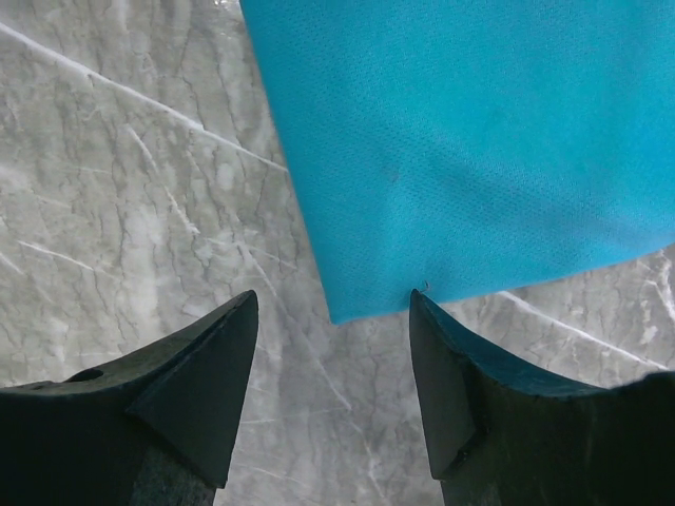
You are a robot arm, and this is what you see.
camera depth of the surface at (218, 380)	4.2 inches
the surface at (412, 249) rearward offset from the surface at (505, 59)	1.0 inches
the surface at (506, 319) depth	6.9 inches
the surface at (506, 319)–the surface at (218, 380) distance	4.8 inches
